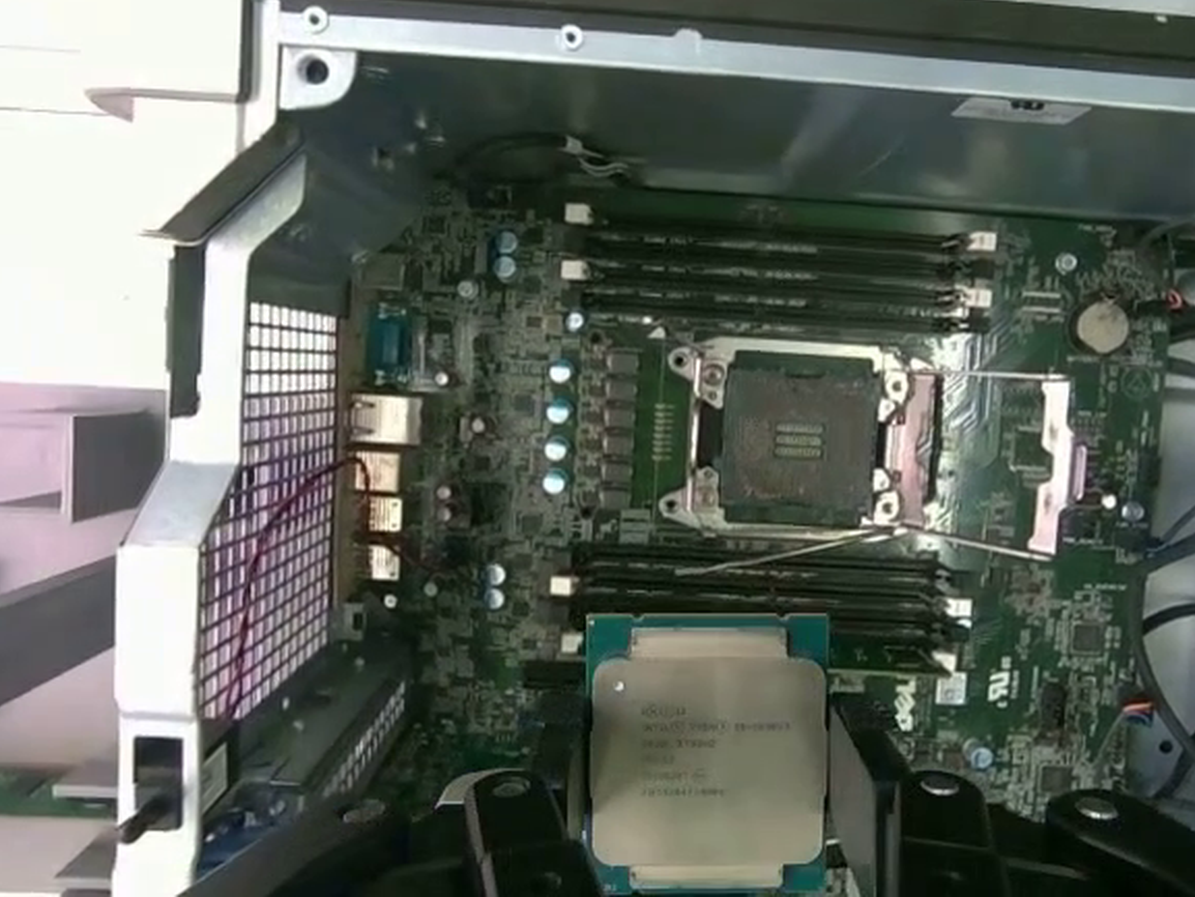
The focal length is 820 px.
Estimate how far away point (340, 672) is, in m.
0.28
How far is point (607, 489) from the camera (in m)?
0.31
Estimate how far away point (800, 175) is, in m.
0.28
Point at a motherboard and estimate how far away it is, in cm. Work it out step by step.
Pixel: (640, 400)
Endpoints: (362, 495), (1149, 506)
Apparent span = √((1149 − 362)² + (506 − 495)²) = 787 px
True span ≈ 30.3 cm
Distance = focal length × true span / apparent span = 820 × 30.3 / 787 = 31.6 cm
